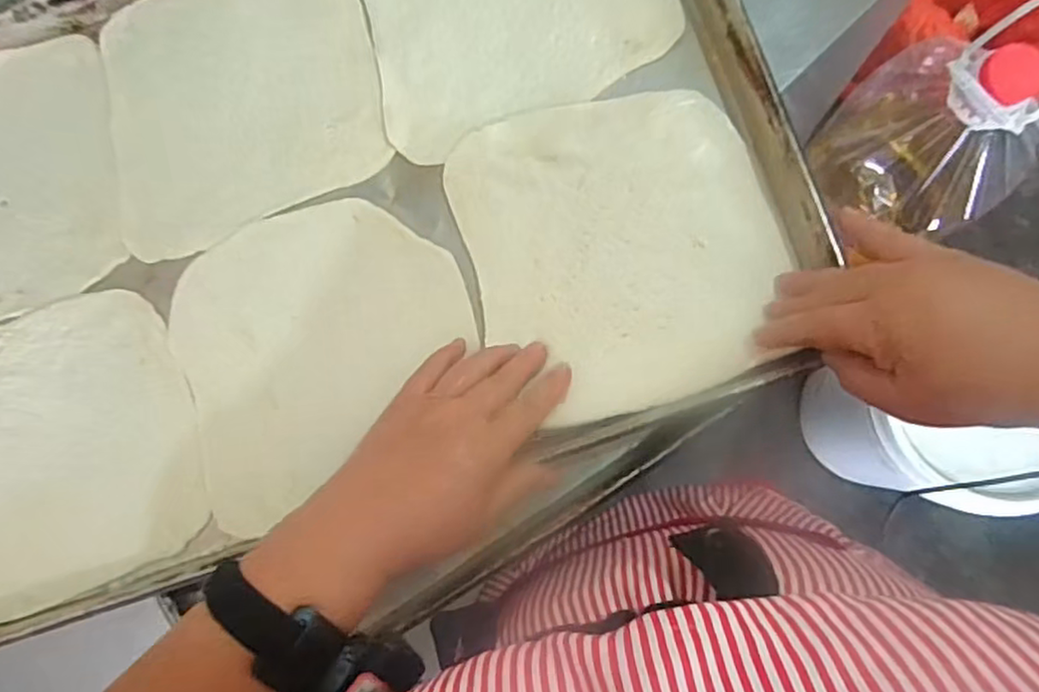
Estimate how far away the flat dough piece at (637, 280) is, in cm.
40.0
